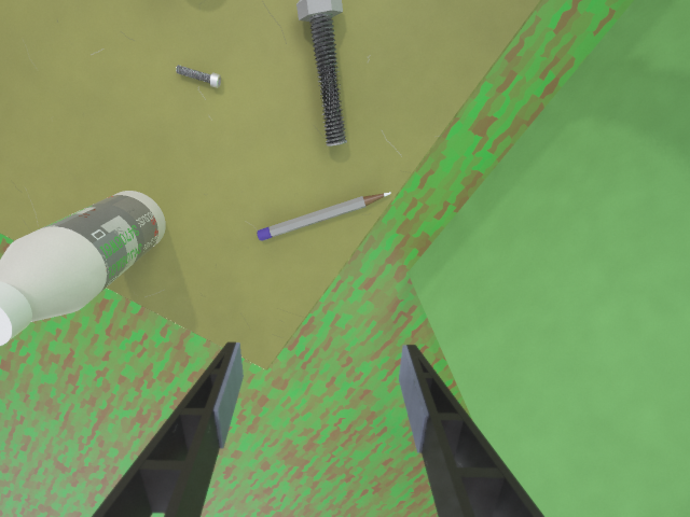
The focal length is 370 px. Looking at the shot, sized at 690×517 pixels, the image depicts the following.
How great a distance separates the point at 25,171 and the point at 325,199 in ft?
0.803

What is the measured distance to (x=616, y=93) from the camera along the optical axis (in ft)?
2.295

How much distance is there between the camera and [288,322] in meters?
0.346

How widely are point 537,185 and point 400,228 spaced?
0.331 metres

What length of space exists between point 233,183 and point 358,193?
10.1 centimetres

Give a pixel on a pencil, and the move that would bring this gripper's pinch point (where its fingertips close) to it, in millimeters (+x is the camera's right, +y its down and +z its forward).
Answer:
[318, 215], offset (-13, -72, 158)

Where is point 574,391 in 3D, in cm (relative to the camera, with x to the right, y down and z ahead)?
(26.9, 16.0, 46.9)

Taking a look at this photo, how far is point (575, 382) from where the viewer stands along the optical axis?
0.474 m

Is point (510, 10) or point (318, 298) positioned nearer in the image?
point (510, 10)

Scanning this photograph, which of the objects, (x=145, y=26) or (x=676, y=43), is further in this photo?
(x=676, y=43)

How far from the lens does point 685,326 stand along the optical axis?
0.411 metres

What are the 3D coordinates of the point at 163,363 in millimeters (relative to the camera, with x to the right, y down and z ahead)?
(-583, 336, 1127)

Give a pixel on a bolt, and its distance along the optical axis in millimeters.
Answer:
(326, 61), 244 millimeters

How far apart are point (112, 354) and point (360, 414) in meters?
0.821

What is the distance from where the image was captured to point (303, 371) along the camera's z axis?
1158 millimetres

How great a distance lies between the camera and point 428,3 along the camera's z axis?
25.1cm

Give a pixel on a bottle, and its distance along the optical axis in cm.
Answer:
(58, 268), 18.7 cm

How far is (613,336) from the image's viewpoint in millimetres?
466

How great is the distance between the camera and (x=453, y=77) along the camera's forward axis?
269 mm

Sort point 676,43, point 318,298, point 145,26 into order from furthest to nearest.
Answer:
point 676,43 > point 318,298 > point 145,26
